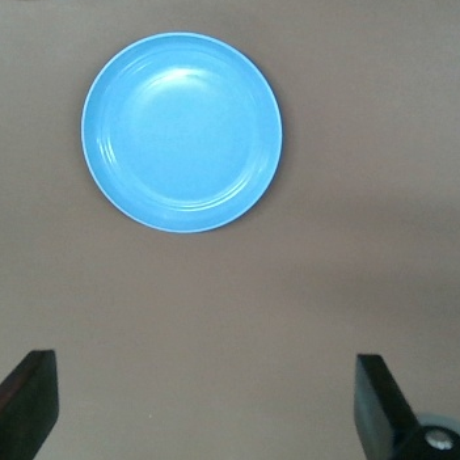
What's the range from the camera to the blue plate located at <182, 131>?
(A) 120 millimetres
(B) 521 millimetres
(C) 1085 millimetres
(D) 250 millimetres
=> B
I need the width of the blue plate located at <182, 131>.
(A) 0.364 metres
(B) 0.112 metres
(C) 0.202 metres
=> C
